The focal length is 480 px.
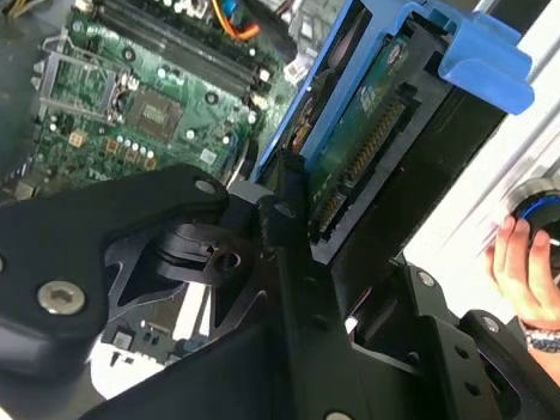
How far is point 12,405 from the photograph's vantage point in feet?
0.20

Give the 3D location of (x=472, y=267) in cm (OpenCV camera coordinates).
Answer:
(21.1, 6.3, 51.1)

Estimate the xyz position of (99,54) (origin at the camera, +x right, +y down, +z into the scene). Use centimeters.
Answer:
(-14.9, -12.8, 40.0)

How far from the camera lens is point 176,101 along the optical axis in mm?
416

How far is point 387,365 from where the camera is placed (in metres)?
0.09

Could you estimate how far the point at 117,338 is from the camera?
360 millimetres

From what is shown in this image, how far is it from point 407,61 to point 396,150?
0.02 meters

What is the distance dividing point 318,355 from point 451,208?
0.44 m

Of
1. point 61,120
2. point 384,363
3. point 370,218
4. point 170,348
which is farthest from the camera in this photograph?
point 61,120

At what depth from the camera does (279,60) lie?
39.2 cm

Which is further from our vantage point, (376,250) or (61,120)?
(61,120)

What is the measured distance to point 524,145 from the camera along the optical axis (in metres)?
0.44

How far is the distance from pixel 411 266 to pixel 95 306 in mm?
84

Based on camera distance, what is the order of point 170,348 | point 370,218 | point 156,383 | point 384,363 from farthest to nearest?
point 170,348 → point 370,218 → point 384,363 → point 156,383

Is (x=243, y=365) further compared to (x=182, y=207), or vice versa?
(x=182, y=207)

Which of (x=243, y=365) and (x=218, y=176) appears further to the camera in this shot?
(x=218, y=176)

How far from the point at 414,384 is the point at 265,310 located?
0.03m

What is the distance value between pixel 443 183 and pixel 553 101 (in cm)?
38.2

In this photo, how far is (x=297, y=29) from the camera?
1.252 feet

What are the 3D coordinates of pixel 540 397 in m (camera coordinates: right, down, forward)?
(0.054, 0.039, 0.095)

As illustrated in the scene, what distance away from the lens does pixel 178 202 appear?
3.92 inches

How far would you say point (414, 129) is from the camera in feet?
0.34
